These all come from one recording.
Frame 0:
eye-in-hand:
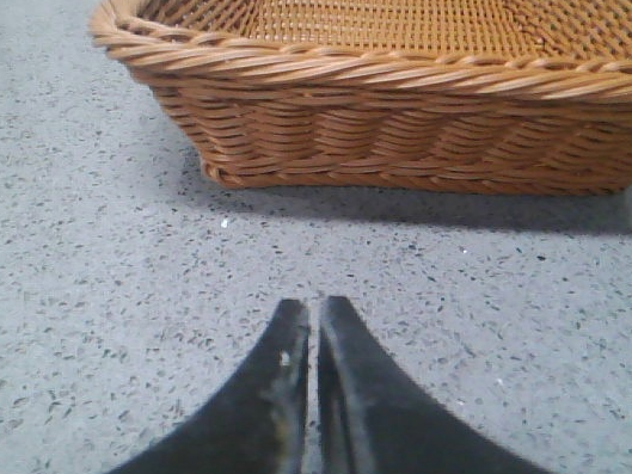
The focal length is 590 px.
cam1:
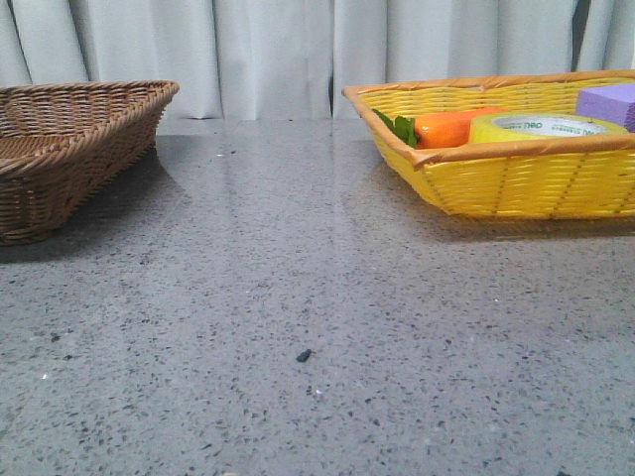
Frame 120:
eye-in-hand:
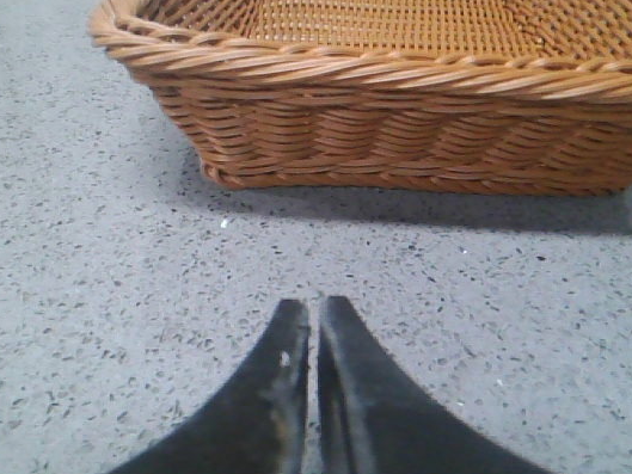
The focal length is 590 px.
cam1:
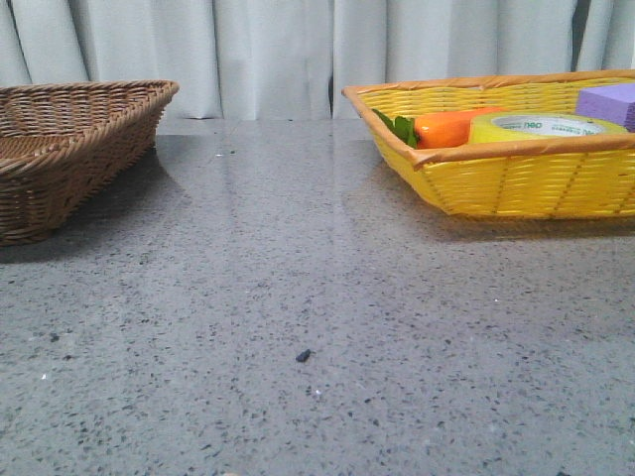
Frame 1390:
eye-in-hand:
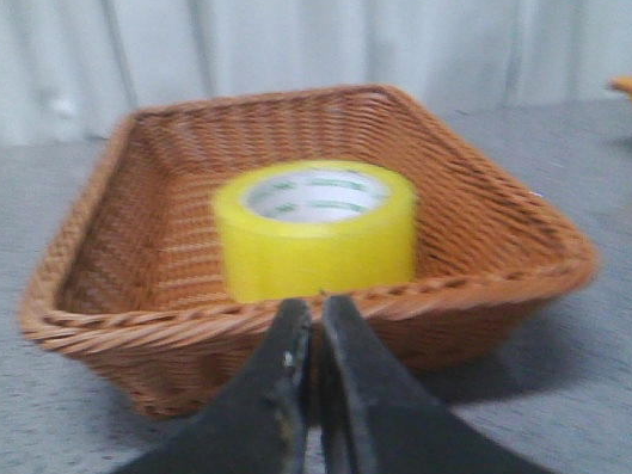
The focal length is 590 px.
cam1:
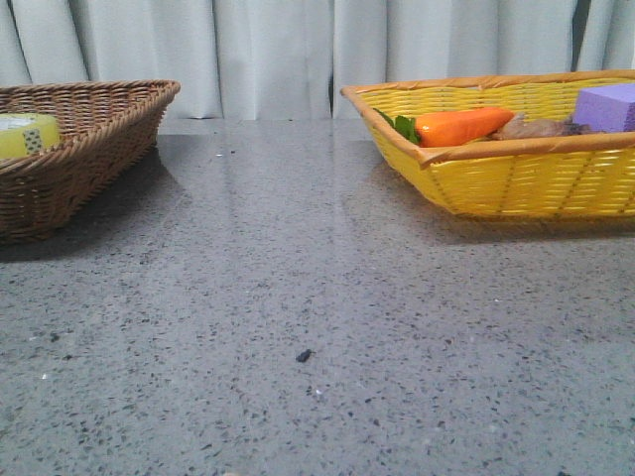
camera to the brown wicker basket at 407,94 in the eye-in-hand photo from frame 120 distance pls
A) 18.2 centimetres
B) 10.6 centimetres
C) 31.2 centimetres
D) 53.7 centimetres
A
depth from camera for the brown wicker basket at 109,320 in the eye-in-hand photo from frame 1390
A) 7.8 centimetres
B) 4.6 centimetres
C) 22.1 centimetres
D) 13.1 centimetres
C
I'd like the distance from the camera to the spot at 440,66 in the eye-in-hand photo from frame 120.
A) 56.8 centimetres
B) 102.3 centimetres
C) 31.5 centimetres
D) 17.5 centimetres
D
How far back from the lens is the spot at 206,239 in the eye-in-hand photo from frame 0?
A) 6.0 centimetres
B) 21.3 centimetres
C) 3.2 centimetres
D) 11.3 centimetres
B
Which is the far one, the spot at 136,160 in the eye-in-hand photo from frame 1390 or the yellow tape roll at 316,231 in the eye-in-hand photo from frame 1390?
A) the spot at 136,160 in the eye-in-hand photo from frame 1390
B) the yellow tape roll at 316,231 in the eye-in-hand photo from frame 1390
A
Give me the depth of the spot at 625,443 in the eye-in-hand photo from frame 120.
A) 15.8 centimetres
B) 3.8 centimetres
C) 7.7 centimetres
A
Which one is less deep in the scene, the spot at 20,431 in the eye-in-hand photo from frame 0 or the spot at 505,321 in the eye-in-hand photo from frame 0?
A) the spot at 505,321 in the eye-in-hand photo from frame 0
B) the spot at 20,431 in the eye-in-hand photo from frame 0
B
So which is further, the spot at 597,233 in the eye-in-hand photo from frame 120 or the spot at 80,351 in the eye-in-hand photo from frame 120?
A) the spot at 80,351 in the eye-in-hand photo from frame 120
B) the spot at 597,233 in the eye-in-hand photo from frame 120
B
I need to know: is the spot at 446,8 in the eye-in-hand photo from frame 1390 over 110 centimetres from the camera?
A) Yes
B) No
B
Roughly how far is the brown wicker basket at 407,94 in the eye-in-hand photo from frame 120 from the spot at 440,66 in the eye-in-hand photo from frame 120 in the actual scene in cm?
1.3 centimetres.
